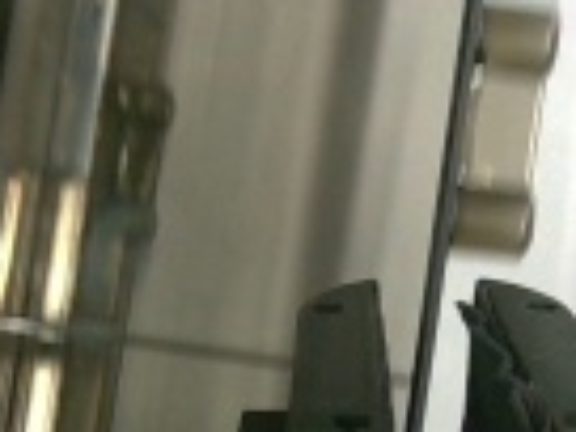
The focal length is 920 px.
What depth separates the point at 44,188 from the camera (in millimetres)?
220

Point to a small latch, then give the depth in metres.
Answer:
(510, 120), 0.107 metres

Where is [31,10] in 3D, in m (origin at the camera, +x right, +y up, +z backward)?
(-0.059, 0.047, -0.226)

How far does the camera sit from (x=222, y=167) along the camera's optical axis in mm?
221

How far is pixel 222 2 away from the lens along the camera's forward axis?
226 mm

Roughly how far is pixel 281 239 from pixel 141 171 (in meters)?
0.04

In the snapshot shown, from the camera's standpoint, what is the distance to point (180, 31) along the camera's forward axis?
227 millimetres

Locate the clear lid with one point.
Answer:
(438,99)

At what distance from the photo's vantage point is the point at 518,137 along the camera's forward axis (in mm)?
106

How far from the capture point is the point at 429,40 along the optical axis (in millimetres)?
215

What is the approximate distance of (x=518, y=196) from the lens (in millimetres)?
104

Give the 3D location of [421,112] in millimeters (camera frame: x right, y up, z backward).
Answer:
(31, 23, -212)

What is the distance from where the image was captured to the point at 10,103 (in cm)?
22.3
